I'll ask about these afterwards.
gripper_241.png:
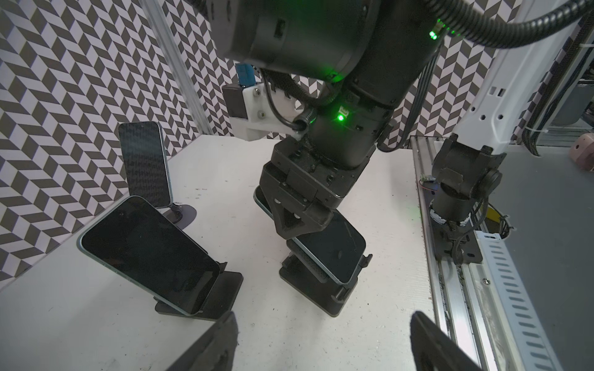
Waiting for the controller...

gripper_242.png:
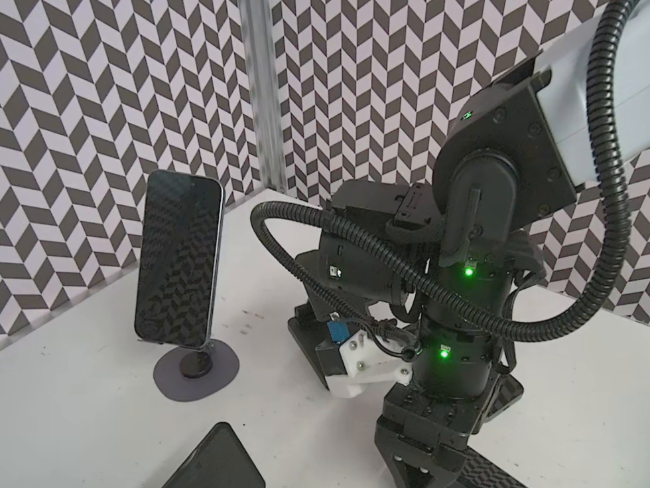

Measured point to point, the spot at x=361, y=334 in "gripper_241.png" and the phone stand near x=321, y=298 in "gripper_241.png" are 6.8 centimetres apart.
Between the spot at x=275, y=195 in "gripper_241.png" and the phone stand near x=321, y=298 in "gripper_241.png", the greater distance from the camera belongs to the phone stand near x=321, y=298 in "gripper_241.png".
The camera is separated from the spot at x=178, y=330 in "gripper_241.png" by 29.5 centimetres.
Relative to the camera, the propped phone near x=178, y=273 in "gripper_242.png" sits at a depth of 43.5 centimetres.
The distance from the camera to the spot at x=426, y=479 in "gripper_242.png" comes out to 30.7 centimetres.
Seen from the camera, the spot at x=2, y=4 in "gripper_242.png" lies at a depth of 50.4 centimetres.
